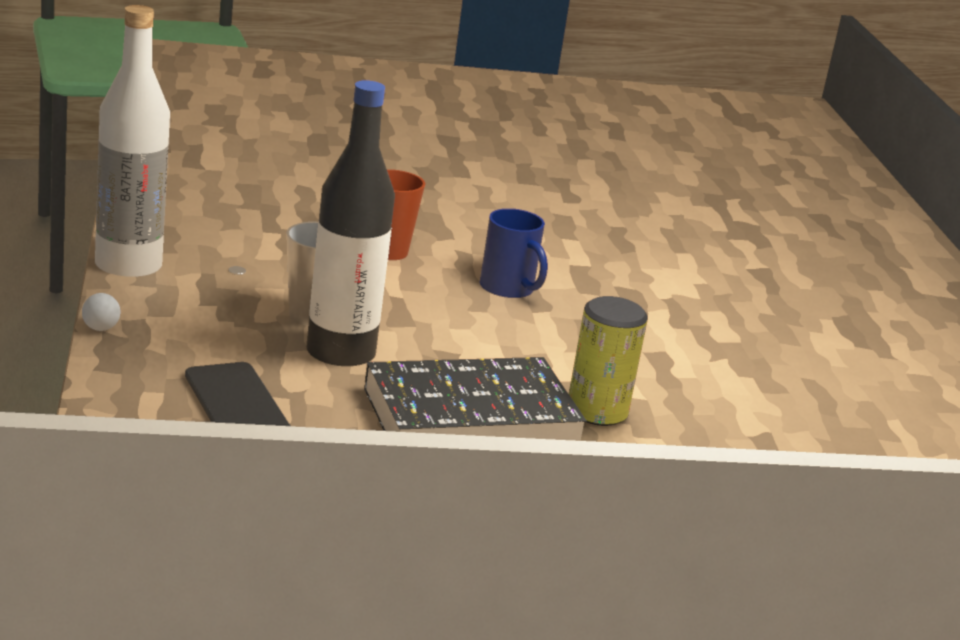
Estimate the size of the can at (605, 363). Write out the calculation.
Real size ≈ 13.4 cm
Endpoints: (593, 424), (619, 297)
Apparent size = √((619 - 593)² + (424 - 297)²) = 130 px
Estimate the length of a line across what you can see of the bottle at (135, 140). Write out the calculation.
Real size ≈ 7.4 cm
Endpoints: (99, 139), (168, 142)
Apparent size = √((168 - 99)² + (142 - 139)²) = 69 px
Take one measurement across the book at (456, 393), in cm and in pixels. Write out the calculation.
Real size ≈ 21.4 cm
Endpoints: (364, 389), (571, 399)
Apparent size = √((571 - 364)² + (399 - 389)²) = 207 px
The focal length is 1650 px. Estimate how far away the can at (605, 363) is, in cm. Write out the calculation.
Distance from the camera = focal length × real size / apparent size = 1650 × 13.4 / 130 = 170.1 cm
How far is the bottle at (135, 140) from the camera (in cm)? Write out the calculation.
Distance from the camera = focal length × real size / apparent size = 1650 × 7.4 / 69 = 177.0 cm
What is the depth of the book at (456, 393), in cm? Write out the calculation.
Distance from the camera = focal length × real size / apparent size = 1650 × 21.4 / 207 = 170.6 cm
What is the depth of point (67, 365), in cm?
168.2
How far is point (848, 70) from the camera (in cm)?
271.6
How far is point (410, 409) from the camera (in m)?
1.630
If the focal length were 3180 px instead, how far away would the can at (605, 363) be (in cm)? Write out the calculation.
Distance from the camera = focal length × real size / apparent size = 3180 × 13.4 / 130 = 327.8 cm
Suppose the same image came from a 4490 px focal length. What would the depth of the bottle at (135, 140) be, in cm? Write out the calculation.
Distance from the camera = focal length × real size / apparent size = 4490 × 7.4 / 69 = 481.5 cm
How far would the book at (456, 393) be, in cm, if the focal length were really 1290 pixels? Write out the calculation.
Distance from the camera = focal length × real size / apparent size = 1290 × 21.4 / 207 = 133.4 cm
